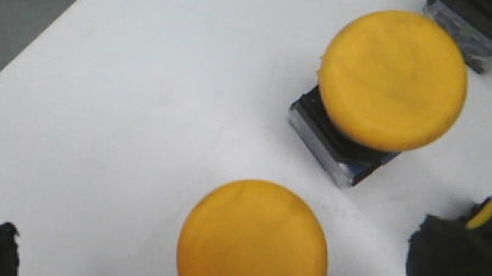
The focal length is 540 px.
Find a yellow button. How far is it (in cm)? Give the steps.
Position in the image: (252, 260)
Endpoints: (177, 259), (326, 259)
Size in pixels = 326 − 177 = 149 px
Actual size ≈ 3.7 cm
Distance = focal length × actual size / size in pixels = 540 × 3.7 / 149 = 13.4 cm
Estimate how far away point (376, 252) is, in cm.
20.6
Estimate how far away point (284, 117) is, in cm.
21.7
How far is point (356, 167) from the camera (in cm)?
19.2
